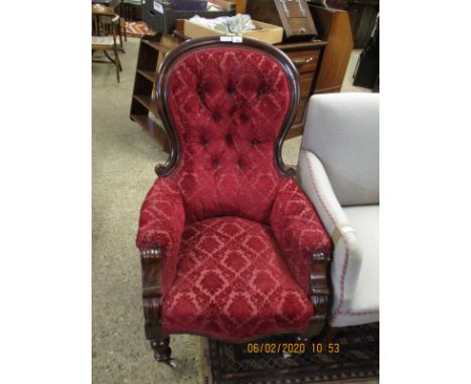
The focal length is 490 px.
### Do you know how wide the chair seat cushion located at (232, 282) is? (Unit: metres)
approx. 0.47 meters

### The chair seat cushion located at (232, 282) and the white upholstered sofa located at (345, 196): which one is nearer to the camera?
the chair seat cushion

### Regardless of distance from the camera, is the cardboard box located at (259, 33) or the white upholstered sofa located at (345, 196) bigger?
the white upholstered sofa

